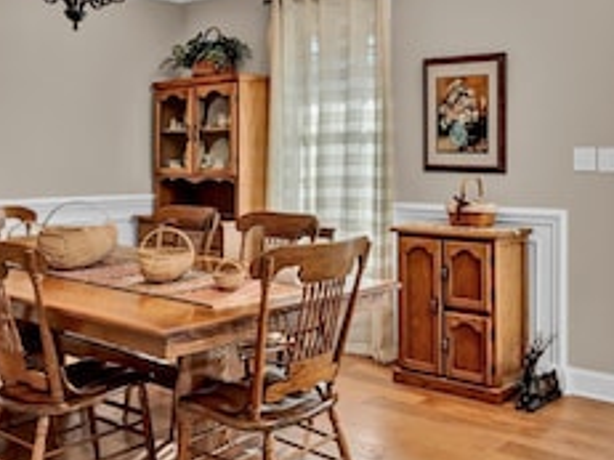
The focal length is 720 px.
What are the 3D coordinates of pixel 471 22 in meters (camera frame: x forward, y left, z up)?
(3.97, -0.96, 1.20)

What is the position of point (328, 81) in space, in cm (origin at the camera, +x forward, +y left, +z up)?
(475, -17, 99)

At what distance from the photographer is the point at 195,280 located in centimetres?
285

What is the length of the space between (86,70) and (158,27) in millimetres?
670

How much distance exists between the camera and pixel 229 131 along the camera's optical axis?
523 cm

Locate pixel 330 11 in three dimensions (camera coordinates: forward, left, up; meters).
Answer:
(4.68, -0.19, 1.44)

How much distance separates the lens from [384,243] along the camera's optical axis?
14.6ft

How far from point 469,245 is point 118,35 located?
3287 mm

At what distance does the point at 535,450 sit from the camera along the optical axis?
3041mm

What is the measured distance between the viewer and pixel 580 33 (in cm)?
348

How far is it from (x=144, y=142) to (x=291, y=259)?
3909 mm

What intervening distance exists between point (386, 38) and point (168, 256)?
7.26ft

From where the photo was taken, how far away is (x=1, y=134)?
5.19 meters

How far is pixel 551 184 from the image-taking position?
12.1 feet

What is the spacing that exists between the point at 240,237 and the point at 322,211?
133cm

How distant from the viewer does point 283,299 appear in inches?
95.4

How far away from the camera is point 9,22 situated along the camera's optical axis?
16.9ft
